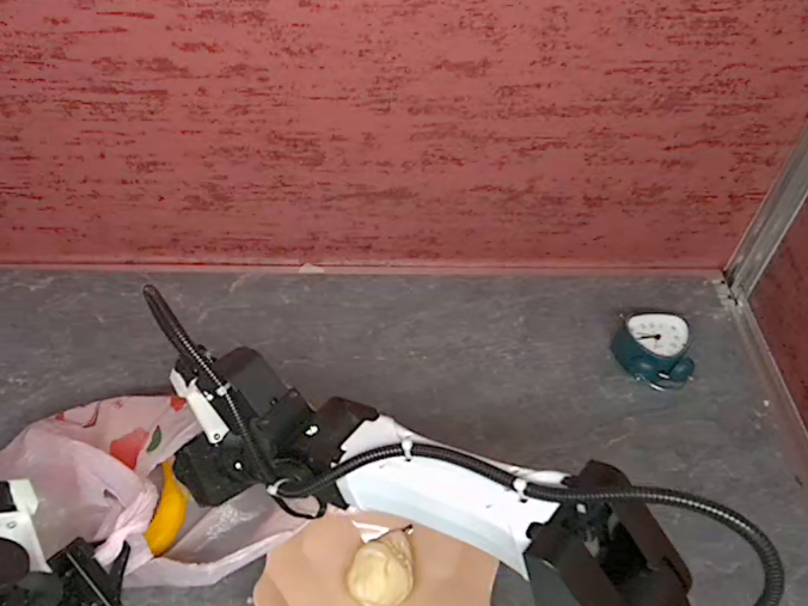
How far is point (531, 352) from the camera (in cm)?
115.6
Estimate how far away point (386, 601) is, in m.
0.88
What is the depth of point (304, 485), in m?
0.69
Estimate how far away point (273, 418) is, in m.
0.73
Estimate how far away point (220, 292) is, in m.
1.22
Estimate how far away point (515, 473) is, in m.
0.59
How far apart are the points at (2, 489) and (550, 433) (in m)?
0.67
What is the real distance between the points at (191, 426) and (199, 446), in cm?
3.2
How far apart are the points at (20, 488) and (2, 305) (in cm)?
55.1
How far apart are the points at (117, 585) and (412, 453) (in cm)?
28.0
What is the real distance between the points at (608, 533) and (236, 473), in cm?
34.4
